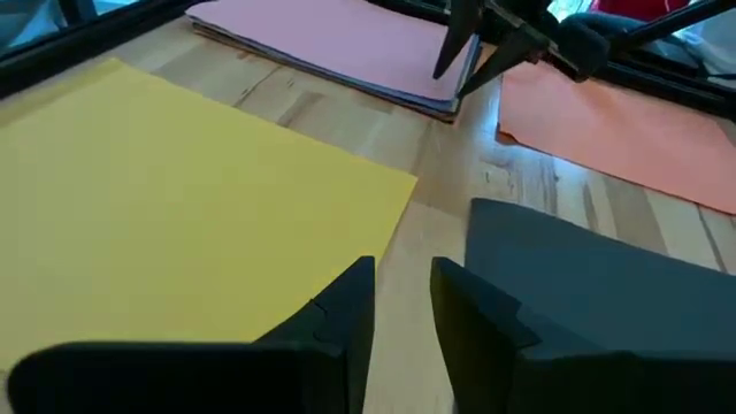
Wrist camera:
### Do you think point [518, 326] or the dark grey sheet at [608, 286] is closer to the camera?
point [518, 326]

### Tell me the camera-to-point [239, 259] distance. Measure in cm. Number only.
22.7

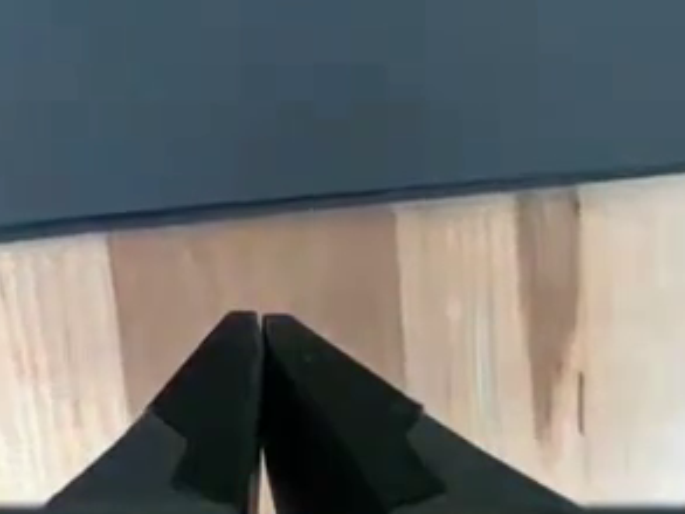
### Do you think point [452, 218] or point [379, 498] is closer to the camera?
point [379, 498]

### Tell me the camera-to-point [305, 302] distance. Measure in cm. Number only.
11.9

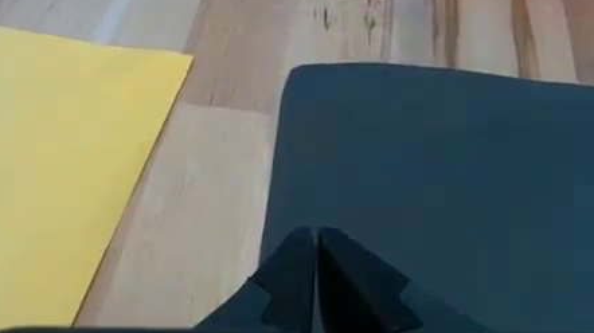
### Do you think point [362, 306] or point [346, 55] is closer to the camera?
point [362, 306]

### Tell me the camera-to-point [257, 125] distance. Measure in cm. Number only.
18.6

